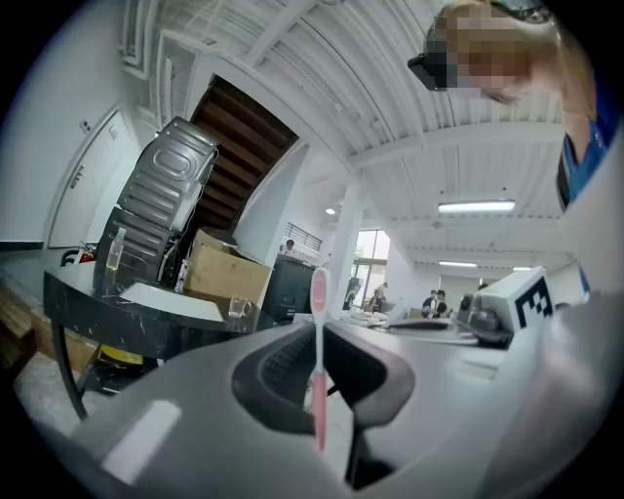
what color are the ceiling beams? The ceiling beams are white.
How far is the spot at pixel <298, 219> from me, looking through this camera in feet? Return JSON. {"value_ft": 11.9}
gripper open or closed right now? It looks closed, with the fingers pinching a slim upright item.
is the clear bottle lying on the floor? No, it's standing on the black table.
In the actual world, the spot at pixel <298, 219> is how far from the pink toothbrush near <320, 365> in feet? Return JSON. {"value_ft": 11.9}
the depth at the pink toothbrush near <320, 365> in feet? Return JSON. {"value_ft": 0.3}
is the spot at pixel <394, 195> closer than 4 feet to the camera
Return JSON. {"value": false}
